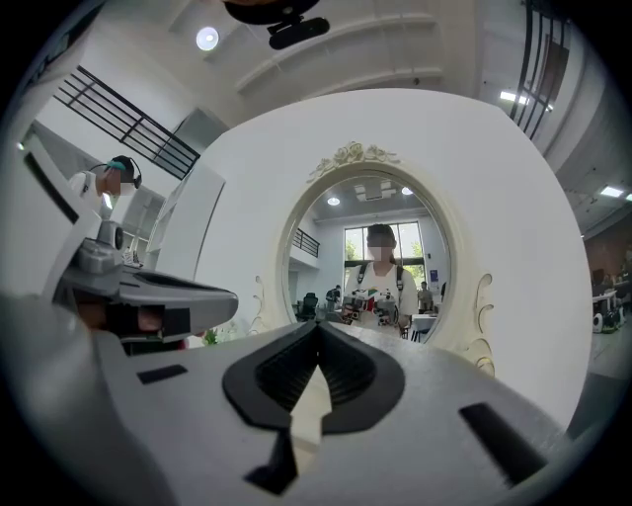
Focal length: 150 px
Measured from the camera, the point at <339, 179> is 18.4 inches away.
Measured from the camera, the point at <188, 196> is 29.2 inches away.
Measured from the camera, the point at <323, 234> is 17.6 inches away.
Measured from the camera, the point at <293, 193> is 19.7 inches away.
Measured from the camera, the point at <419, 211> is 13.3 inches away.
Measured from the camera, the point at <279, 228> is 18.4 inches away.
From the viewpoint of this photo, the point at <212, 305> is 3.8 inches away.
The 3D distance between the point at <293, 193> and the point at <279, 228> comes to 5.6 inches.
